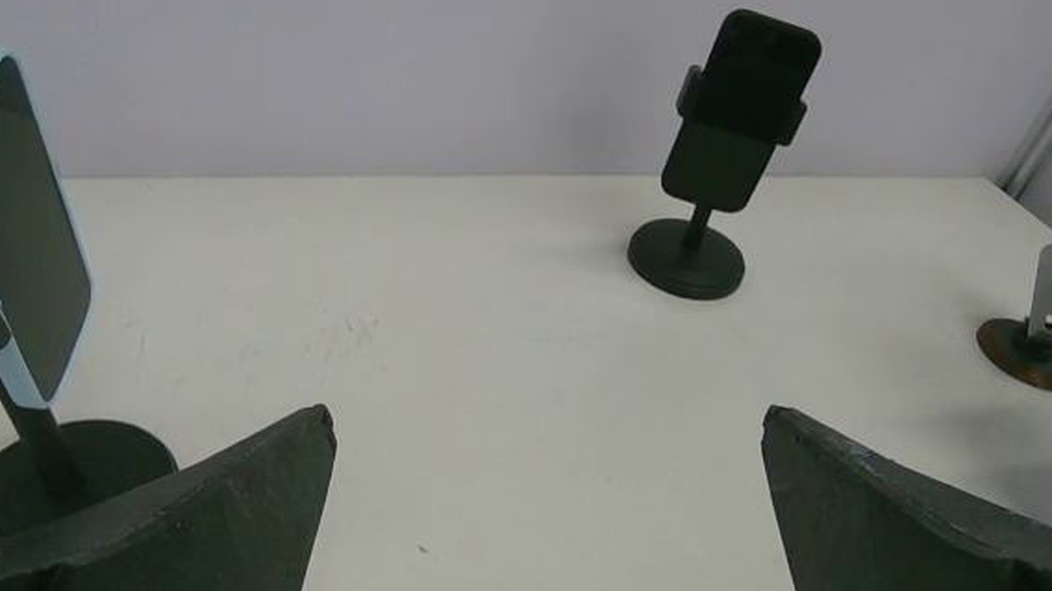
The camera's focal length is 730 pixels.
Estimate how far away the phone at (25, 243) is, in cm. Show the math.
Real span ~ 13.9 cm
Opposite edges: (25, 84), (25, 406)
Apparent span = 406 - 84 = 322 px
Depth = focal length * real span / apparent span = 730 * 13.9 / 322 = 31.5 cm
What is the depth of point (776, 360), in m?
0.617
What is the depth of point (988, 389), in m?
0.631
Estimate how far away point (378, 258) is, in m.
0.638
